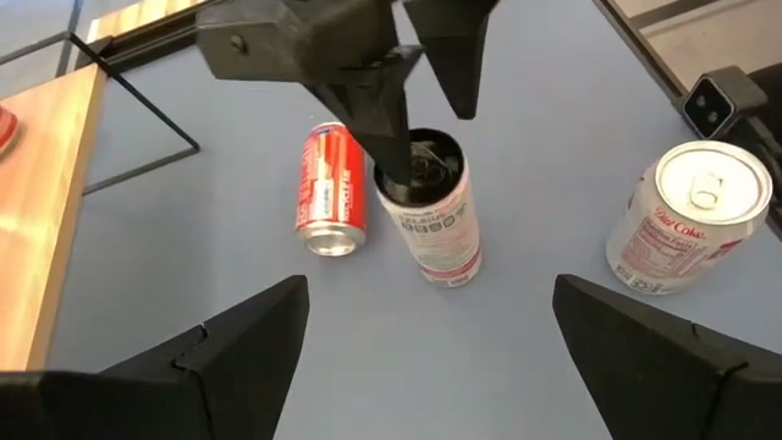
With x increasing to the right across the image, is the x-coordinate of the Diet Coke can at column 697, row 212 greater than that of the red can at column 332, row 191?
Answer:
yes
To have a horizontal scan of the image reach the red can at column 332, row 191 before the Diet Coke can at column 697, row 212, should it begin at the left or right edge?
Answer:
left
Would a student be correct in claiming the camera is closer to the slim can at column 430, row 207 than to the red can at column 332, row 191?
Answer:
yes
